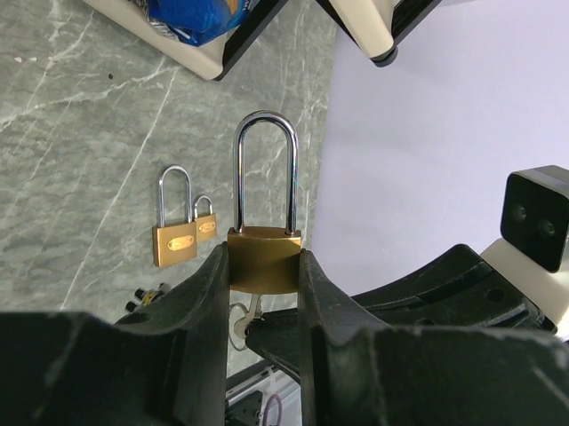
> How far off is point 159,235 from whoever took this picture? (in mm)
Around 385 millimeters.
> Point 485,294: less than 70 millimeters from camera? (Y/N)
N
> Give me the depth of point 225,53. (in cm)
Depth: 41.6 centimeters.
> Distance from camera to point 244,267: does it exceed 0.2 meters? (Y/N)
N
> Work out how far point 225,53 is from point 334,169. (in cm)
The distance is about 39.2 centimeters.
